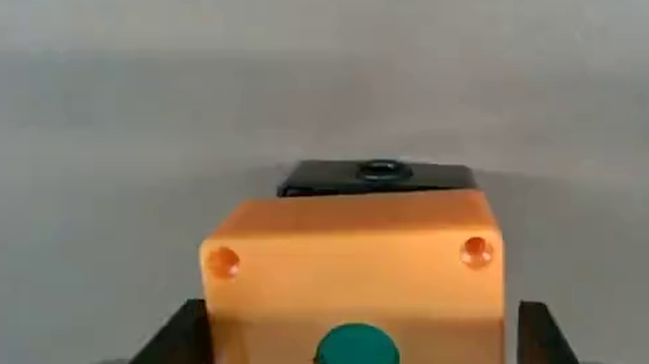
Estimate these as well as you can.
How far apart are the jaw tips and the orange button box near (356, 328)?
From the end effector fingertips to the orange button box near (356, 328) it is 0.025 meters.
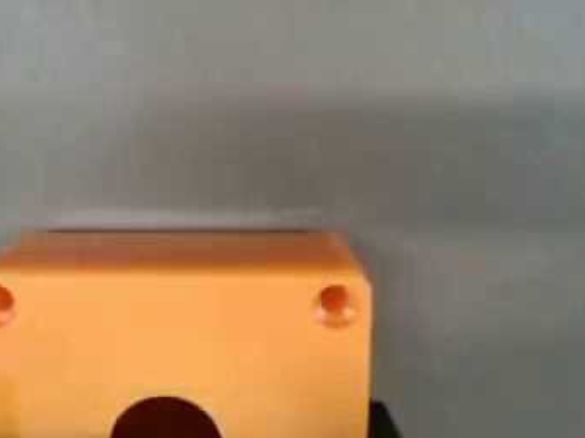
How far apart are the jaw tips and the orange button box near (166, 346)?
From the end effector fingertips to the orange button box near (166, 346) it is 0.042 meters.
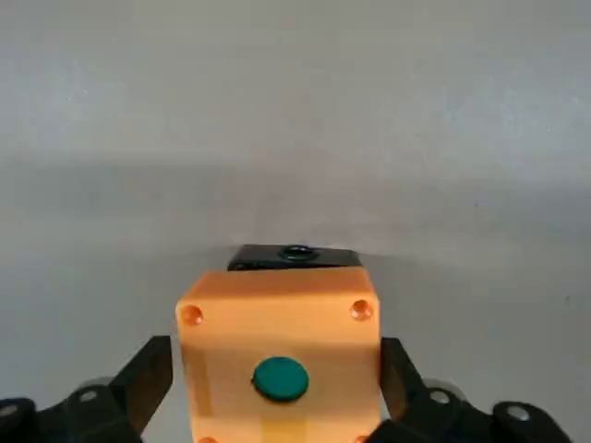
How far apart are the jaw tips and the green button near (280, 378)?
From the end effector fingertips to the green button near (280, 378) it is 0.023 meters.
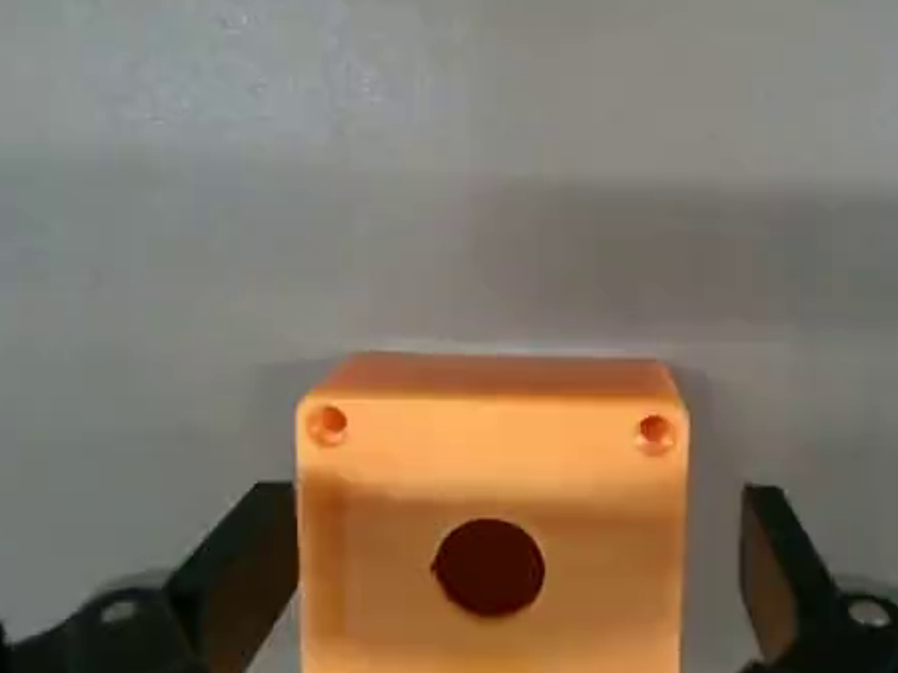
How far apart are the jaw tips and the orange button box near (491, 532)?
From the end effector fingertips to the orange button box near (491, 532) it is 0.009 meters.
